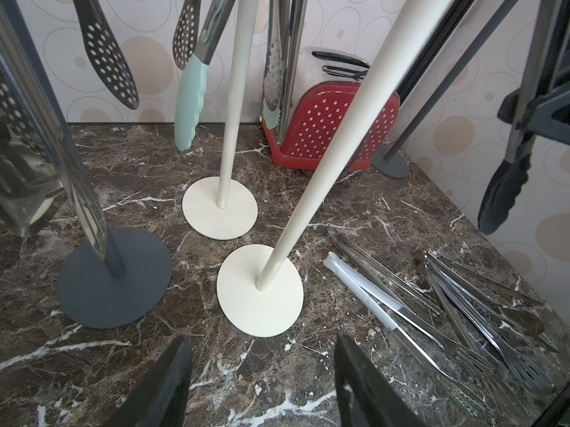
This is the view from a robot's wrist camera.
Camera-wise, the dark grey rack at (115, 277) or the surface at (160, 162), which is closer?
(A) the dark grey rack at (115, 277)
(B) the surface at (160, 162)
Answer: (A) the dark grey rack at (115, 277)
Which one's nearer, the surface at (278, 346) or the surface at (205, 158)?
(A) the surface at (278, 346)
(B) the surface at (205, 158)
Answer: (A) the surface at (278, 346)
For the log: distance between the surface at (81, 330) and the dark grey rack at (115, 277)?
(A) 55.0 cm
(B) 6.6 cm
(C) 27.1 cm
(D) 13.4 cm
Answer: (B) 6.6 cm
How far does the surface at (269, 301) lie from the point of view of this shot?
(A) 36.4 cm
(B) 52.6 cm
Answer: (A) 36.4 cm
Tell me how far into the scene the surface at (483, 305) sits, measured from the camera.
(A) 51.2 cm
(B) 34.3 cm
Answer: (A) 51.2 cm
